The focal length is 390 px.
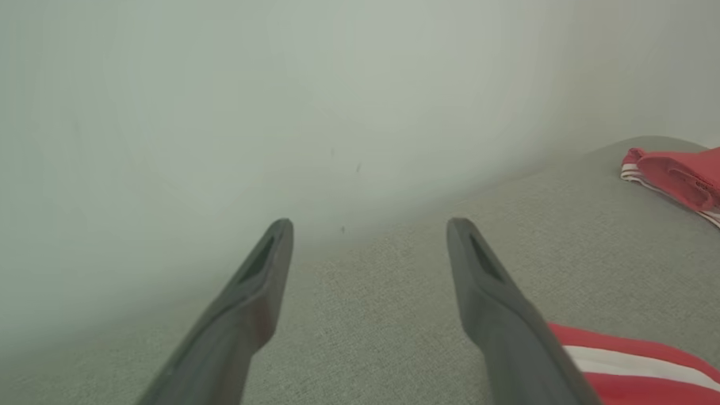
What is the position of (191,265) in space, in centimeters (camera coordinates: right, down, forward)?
(-20.3, 7.6, 46.2)

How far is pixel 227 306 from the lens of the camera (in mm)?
81

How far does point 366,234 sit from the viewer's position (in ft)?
1.878

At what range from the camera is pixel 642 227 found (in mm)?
383

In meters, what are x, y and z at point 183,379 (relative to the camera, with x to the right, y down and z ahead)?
(-0.030, 0.030, 0.064)

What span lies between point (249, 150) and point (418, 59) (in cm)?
23.0

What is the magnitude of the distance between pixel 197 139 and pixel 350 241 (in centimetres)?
25.7

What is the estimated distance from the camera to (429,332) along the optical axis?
28.8cm

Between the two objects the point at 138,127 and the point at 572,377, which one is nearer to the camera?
the point at 572,377

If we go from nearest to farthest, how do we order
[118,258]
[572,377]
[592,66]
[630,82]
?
[572,377] → [118,258] → [592,66] → [630,82]

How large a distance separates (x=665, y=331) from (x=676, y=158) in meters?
0.247

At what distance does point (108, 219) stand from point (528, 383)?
43.5cm

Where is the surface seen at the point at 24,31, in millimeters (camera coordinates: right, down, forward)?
(-262, -134, 297)

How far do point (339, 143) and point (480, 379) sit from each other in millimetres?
316

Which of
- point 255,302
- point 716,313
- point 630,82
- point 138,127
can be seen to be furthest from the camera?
point 630,82

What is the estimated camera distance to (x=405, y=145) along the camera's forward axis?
20.83 inches

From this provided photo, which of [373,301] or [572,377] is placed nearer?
[572,377]

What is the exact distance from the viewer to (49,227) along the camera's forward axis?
1.209 ft

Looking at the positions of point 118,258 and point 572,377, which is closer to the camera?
point 572,377

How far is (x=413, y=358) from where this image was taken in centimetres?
27.0

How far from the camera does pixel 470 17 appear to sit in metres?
0.481

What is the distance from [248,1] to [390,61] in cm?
17.1

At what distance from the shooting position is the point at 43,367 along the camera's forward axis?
29.1cm
